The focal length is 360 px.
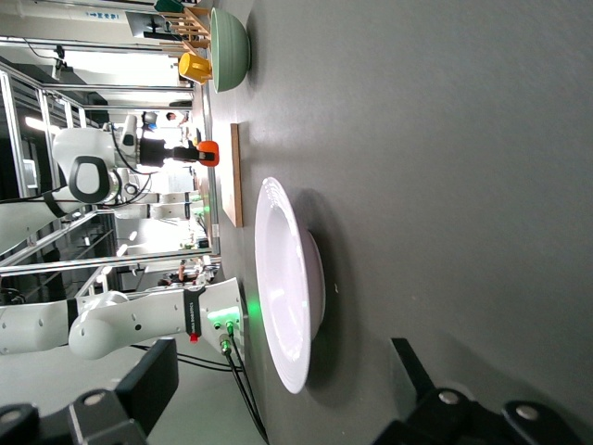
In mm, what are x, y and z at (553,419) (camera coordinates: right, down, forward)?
(66, 51, 92)

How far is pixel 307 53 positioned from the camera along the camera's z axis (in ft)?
1.103

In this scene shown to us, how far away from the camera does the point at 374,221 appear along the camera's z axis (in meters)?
0.239

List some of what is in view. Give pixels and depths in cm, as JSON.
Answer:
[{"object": "plate", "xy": [289, 288], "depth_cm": 41.5}]

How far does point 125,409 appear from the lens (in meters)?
0.109

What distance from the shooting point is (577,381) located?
0.117 m

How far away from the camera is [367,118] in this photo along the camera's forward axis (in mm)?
237

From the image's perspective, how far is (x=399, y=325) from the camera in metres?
0.218

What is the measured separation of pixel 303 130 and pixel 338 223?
0.121 metres

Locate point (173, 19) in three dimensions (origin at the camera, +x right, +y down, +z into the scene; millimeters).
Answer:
(-402, -655, 1136)

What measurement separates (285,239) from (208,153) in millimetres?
540

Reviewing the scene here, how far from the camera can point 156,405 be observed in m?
0.129

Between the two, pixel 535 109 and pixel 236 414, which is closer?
pixel 535 109

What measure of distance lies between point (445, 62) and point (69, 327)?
37.11 inches

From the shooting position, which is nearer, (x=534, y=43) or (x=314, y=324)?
(x=534, y=43)

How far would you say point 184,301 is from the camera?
2.899 ft

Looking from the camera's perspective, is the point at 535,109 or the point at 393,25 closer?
the point at 535,109

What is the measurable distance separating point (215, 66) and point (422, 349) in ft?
1.955
